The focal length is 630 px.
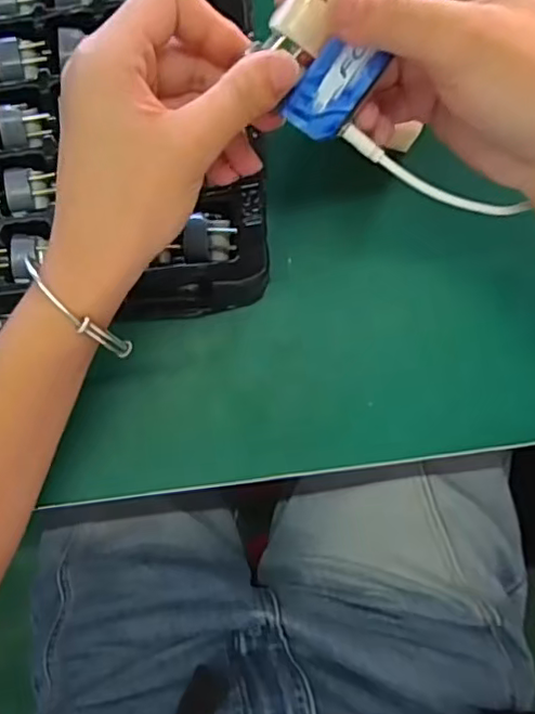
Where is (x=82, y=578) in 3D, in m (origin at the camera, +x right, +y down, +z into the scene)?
(-0.155, 0.185, 0.491)

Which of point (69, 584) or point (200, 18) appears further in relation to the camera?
point (69, 584)

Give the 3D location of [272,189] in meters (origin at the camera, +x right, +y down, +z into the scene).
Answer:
(-0.002, -0.093, 0.370)

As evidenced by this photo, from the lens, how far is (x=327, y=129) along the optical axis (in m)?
0.280

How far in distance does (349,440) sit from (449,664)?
21.9cm

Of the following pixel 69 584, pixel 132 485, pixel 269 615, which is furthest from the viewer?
pixel 69 584

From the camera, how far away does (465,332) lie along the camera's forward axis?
14.75 inches

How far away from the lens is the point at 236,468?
36.5cm

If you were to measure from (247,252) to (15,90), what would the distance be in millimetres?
161

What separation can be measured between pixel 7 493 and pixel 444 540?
0.336 m

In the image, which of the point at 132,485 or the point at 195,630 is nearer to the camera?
the point at 132,485

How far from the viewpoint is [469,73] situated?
0.260 metres

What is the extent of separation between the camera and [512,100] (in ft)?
0.861

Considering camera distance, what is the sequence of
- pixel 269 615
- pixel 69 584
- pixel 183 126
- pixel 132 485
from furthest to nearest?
pixel 69 584 → pixel 269 615 → pixel 132 485 → pixel 183 126

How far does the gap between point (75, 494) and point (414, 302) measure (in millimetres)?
216

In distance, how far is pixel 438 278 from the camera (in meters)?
0.374

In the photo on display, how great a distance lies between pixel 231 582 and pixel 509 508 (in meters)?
0.221

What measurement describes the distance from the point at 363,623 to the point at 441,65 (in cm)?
36.8

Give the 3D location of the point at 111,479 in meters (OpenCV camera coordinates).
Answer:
(-0.092, 0.071, 0.346)

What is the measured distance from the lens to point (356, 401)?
36.6 cm

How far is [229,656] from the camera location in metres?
0.456

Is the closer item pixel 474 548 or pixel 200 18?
pixel 200 18

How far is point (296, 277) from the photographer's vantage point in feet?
1.207
